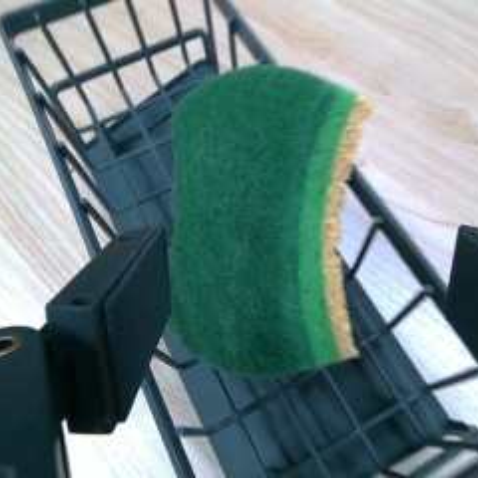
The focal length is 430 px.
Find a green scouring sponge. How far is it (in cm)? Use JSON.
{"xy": [267, 122], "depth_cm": 13.4}
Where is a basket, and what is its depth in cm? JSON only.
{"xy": [353, 419], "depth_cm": 17.3}
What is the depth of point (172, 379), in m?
0.216
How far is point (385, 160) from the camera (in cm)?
27.0
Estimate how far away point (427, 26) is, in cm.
31.9
